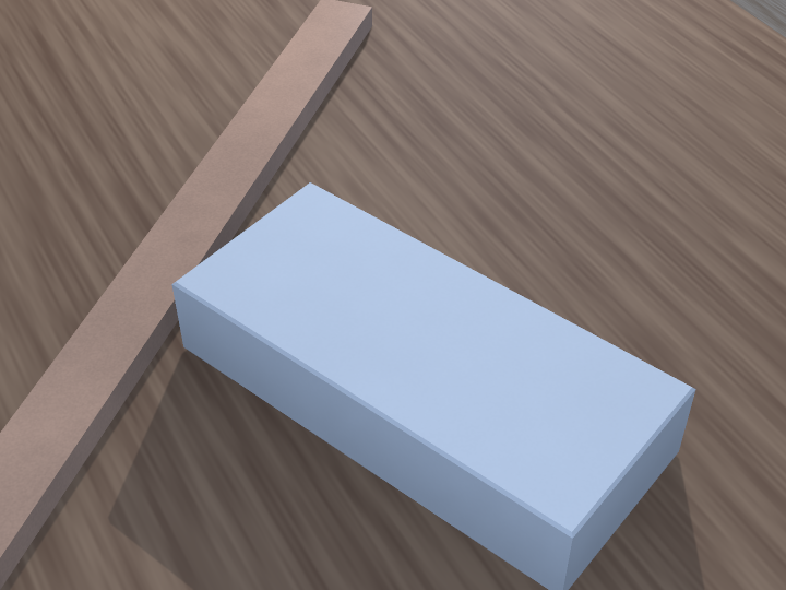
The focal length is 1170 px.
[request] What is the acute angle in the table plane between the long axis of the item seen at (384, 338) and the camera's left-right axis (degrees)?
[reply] about 39°
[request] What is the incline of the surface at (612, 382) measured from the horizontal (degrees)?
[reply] about 0°
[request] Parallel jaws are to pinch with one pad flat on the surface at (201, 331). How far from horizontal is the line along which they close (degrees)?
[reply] about 0°
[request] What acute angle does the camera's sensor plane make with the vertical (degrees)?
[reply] about 45°
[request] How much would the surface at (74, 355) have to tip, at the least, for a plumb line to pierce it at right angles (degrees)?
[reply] about 0°
